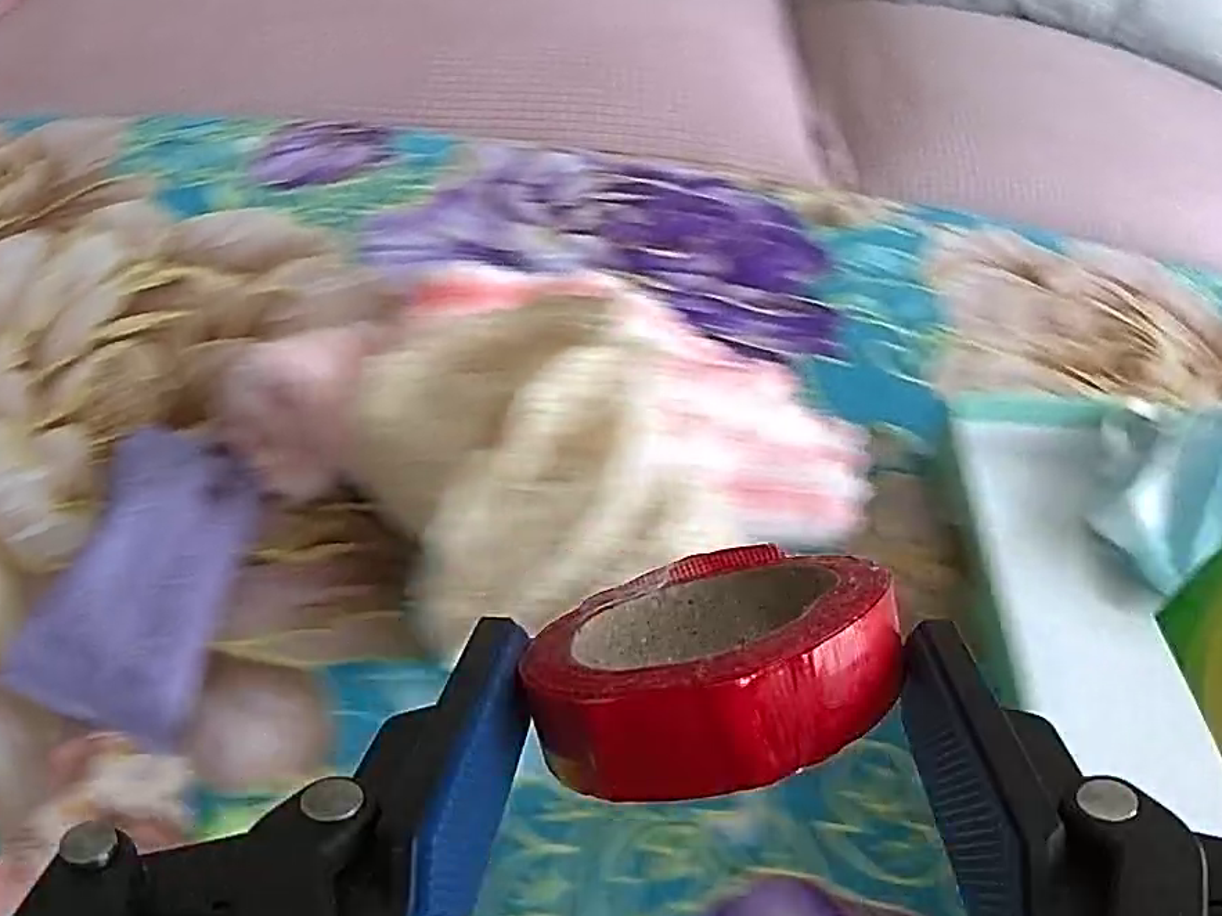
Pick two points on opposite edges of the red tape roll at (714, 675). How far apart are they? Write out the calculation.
Real size ≈ 4.8 cm
Edge pixels: (526, 708), (902, 641)
Size in the image = √((902 - 526)² + (708 - 641)²) = 382 px
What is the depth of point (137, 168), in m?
0.346
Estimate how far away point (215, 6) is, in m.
0.487
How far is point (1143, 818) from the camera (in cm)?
6.7
